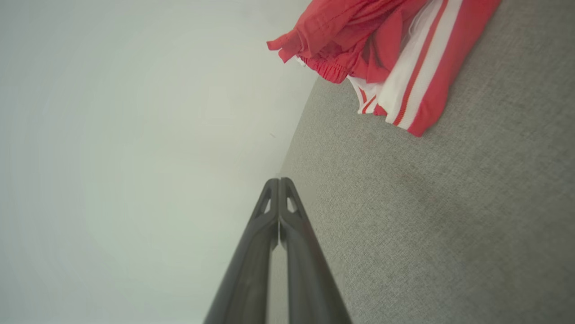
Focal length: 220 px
Input: Camera distance of point 498,172?
Output: approximately 4.5 inches
Input: At what distance from the camera does point 524,252 appear?
Output: approximately 3.9 inches
Input: Checking: how far is point 470,133 from point 425,107?
Output: approximately 1.2 inches
Input: Which has the lower depth value, point 246,71 or point 470,133?
Output: point 470,133
